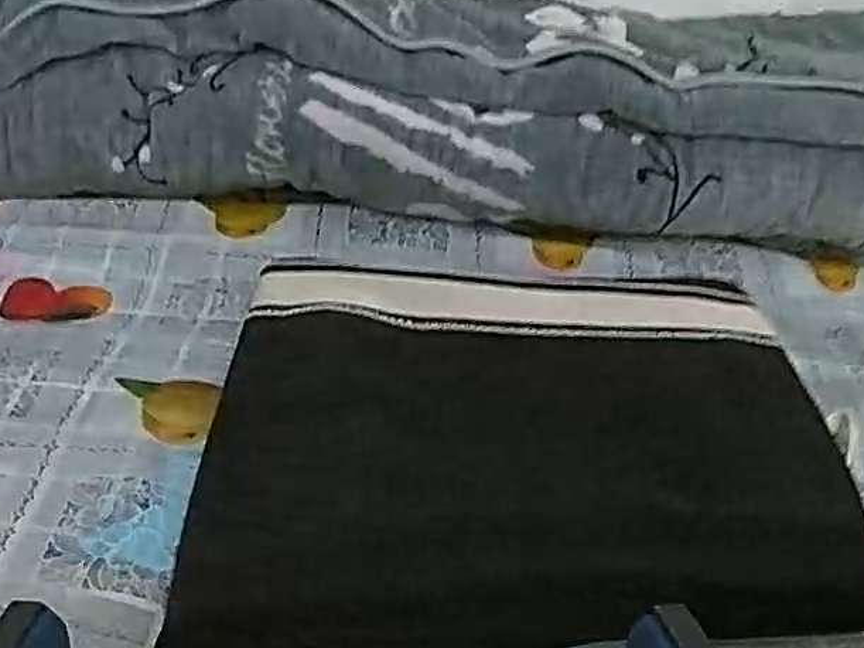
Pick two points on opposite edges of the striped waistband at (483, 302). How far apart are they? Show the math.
True size ≈ 31.5 cm
Opposite edges: (255, 291), (764, 317)
Apparent size = √((764 - 255)² + (317 - 291)²) = 510 px
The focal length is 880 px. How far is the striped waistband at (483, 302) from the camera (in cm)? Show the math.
Depth = focal length × true size / apparent size = 880 × 31.5 / 510 = 54.4 cm
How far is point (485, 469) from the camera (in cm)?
39.9
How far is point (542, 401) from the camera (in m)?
0.441
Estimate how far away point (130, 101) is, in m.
0.673
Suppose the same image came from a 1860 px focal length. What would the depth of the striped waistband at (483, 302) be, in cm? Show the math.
Depth = focal length × true size / apparent size = 1860 × 31.5 / 510 = 114.9 cm
